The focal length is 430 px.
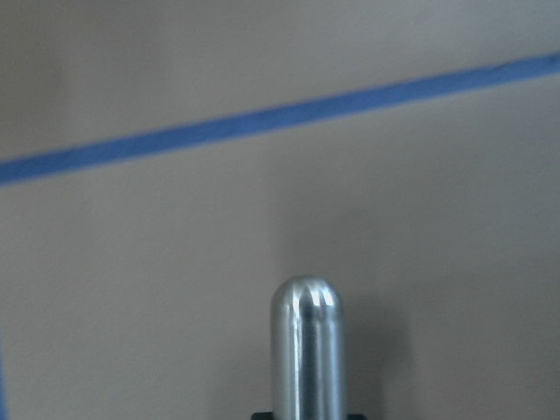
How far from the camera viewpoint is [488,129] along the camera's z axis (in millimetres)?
203

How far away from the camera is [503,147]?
20.2cm

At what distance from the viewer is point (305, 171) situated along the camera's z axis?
0.196 meters

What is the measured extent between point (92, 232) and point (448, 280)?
0.519 ft

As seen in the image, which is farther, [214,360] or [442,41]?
[442,41]

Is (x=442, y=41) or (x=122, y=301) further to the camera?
(x=442, y=41)

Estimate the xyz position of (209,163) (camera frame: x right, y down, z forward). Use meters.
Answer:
(-0.032, -0.021, 0.193)

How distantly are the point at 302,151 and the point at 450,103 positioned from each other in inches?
2.92

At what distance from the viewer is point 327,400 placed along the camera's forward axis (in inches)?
5.72

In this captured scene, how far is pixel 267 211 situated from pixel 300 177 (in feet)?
0.070

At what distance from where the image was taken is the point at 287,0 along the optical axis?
0.202m

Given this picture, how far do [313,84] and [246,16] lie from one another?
44mm

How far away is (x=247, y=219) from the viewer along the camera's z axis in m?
0.192

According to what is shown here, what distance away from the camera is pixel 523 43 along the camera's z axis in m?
0.208

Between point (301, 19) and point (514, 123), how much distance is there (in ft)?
0.367

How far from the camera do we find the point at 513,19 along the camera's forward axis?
209 millimetres

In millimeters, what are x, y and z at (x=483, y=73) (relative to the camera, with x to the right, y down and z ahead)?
(97, -65, 206)

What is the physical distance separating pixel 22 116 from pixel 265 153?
108 mm

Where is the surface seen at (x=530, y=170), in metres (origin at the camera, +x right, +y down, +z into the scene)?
(0.117, -0.019, 0.202)

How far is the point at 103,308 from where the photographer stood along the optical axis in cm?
18.4
